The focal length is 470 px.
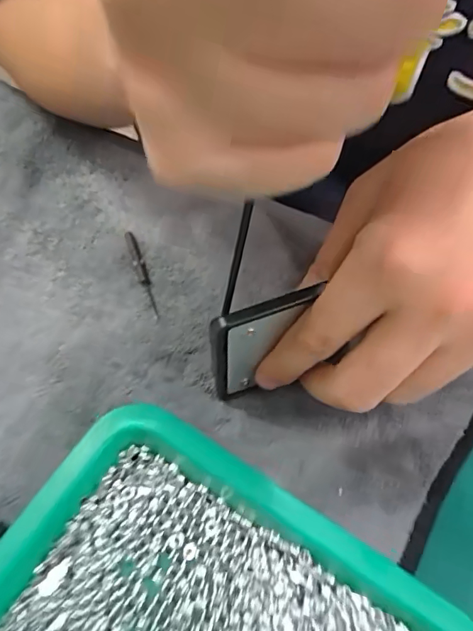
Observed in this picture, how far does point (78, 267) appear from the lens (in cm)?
26.2

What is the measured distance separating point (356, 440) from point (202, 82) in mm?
174

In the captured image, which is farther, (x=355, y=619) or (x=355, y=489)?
(x=355, y=489)

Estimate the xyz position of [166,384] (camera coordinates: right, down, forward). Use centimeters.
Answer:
(-3.5, 3.5, 23.2)

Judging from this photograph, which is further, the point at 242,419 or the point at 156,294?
the point at 156,294

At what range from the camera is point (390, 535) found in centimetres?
20.0

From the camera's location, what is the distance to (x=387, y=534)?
0.655 feet

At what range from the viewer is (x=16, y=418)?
217mm

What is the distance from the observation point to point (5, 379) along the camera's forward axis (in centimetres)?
22.7

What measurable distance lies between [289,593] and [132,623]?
6.4 centimetres

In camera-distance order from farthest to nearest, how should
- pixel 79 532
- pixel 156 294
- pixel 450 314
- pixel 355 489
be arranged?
pixel 156 294 > pixel 355 489 > pixel 79 532 > pixel 450 314

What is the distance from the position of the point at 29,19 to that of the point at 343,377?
9.29 inches

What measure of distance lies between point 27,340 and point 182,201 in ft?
0.40

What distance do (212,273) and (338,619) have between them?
0.17 metres

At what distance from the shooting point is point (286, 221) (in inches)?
11.02

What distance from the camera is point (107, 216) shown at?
281mm

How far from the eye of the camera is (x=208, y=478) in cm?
20.1

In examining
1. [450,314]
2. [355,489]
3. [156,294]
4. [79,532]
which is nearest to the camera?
[450,314]

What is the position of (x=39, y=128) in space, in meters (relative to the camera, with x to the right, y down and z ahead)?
(-0.128, -0.121, 0.307)

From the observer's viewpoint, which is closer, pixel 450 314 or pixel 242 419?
pixel 450 314

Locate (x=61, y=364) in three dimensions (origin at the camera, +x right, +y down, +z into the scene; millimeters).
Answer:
(-89, 25, 232)

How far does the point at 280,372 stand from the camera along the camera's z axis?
20.2 cm

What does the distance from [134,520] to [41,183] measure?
20.9cm
